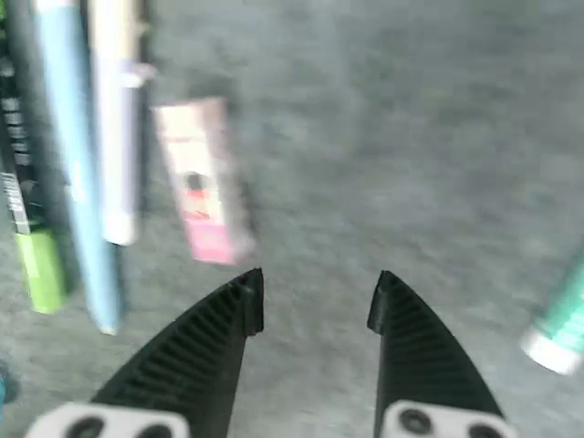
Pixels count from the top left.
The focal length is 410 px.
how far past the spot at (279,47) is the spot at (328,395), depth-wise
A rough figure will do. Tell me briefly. The extra depth of the spot at (328,395) over the spot at (279,47) is 7 cm.
